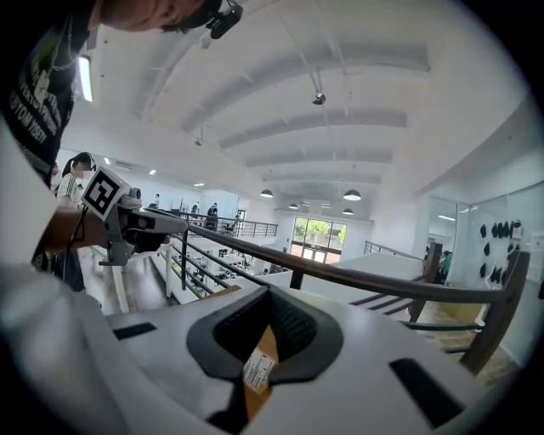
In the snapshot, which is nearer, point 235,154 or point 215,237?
point 215,237

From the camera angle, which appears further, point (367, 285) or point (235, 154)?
point (235, 154)

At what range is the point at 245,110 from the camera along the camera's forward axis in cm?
250.6

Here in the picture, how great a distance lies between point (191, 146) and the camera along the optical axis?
3.40 m

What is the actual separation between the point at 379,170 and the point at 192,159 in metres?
6.26

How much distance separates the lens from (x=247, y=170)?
518.6 centimetres

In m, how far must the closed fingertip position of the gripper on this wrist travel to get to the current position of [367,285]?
0.62

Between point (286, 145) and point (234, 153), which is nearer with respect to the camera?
point (286, 145)

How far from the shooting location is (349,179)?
14.502 feet

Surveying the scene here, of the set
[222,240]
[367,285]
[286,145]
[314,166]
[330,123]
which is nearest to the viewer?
[367,285]

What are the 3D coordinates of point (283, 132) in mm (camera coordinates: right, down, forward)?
(322, -2392, 3003)

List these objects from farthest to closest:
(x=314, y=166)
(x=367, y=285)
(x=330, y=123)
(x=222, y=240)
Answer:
(x=314, y=166), (x=330, y=123), (x=222, y=240), (x=367, y=285)

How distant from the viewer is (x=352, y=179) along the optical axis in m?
4.38

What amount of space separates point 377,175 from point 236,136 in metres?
5.18

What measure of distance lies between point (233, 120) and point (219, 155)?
1612 millimetres

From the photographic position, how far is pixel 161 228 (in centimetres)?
17.3

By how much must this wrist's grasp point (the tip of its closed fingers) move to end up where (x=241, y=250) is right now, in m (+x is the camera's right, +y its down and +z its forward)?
(-0.194, 0.139, 0.747)

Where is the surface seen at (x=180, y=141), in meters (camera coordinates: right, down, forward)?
(-2.787, -2.482, 3.089)

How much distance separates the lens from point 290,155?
4.32 m

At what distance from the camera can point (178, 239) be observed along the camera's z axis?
1435mm

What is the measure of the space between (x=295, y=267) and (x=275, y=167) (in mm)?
5044

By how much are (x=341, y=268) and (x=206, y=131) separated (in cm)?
463.4

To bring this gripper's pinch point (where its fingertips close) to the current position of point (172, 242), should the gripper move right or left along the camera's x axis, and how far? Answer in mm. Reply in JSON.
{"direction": "left", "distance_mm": 1175}

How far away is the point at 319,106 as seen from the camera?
2.16m

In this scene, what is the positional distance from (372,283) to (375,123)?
132.10 inches

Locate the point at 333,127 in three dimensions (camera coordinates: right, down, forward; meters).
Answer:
(1.523, -2.328, 2.546)

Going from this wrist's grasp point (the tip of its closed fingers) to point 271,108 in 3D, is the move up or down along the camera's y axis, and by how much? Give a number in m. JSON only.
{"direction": "up", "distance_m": 2.687}
